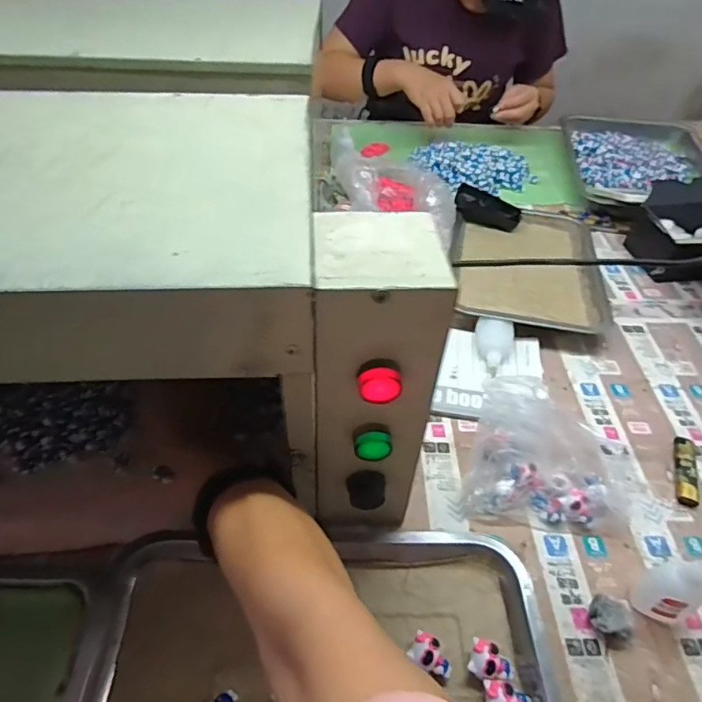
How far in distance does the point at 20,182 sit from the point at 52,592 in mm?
319

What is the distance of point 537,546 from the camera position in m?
0.474

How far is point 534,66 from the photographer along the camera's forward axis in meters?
1.090

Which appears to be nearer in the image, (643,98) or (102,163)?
(102,163)

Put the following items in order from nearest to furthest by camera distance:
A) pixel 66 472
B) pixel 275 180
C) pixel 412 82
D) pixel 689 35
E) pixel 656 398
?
pixel 275 180 < pixel 66 472 < pixel 656 398 < pixel 412 82 < pixel 689 35

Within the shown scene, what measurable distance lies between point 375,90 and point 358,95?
131 mm

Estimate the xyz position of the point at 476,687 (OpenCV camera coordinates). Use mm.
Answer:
(94, 251, 388)

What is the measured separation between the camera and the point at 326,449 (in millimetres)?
388

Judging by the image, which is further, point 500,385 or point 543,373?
point 543,373

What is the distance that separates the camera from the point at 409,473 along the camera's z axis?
1.391ft

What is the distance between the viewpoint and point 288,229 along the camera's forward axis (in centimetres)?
32.1

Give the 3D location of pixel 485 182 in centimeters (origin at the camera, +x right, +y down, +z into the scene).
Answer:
(23.4, -29.3, 90.2)

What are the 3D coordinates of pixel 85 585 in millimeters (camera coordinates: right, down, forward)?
(-213, 188, 416)

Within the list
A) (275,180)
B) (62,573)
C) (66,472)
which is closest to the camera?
(275,180)

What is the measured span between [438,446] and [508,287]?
281mm

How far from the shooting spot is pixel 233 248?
30.6 centimetres

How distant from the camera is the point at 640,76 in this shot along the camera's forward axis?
6.979 feet

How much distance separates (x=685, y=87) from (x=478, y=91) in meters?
1.492

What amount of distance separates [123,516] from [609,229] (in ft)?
2.591

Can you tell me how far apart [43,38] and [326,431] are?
2.462 ft

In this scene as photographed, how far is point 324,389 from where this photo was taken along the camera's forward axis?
34.0cm

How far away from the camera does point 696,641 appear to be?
16.77 inches

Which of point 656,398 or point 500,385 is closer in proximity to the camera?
point 500,385
